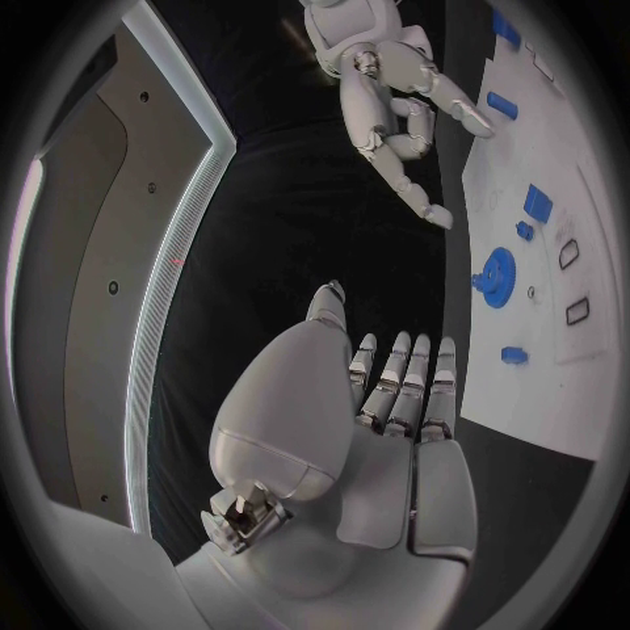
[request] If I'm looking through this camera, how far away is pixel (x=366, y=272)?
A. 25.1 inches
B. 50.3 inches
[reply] A
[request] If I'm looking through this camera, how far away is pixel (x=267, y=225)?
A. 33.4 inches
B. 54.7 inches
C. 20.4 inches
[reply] A
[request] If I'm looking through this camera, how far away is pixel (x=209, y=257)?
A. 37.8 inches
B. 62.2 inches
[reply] A
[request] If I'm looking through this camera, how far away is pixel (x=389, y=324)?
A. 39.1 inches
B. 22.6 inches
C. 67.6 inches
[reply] B
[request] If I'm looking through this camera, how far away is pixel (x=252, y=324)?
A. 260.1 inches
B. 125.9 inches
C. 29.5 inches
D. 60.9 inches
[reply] C
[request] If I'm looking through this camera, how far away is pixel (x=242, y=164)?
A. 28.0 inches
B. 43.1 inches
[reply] B
